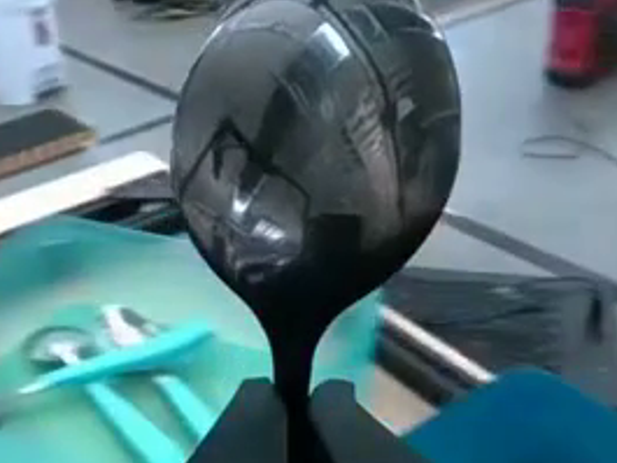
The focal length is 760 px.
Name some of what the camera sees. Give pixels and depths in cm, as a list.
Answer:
- black spoon [317,122]: 9.7 cm

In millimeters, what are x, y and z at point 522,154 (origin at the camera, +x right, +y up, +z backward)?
(720, 257, -2719)

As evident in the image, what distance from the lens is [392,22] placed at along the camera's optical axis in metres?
0.102

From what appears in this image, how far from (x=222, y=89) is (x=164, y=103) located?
3411 mm

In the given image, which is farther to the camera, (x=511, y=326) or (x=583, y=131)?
(x=583, y=131)

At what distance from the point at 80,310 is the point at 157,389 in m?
0.105

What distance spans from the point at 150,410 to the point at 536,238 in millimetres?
1956

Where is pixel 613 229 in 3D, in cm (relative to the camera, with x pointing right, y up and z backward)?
(85.6, 0.1, -226.9)

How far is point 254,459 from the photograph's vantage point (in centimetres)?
7.7

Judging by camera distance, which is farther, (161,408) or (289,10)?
(161,408)

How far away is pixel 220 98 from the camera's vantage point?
0.330 ft

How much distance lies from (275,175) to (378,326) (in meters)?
0.379

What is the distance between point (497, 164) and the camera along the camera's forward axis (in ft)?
8.789

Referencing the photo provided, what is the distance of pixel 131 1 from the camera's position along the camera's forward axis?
4962 millimetres

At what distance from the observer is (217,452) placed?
3.07 inches

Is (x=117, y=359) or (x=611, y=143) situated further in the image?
(x=611, y=143)

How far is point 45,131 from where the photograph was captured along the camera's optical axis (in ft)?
10.574

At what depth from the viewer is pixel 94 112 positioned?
11.056 ft
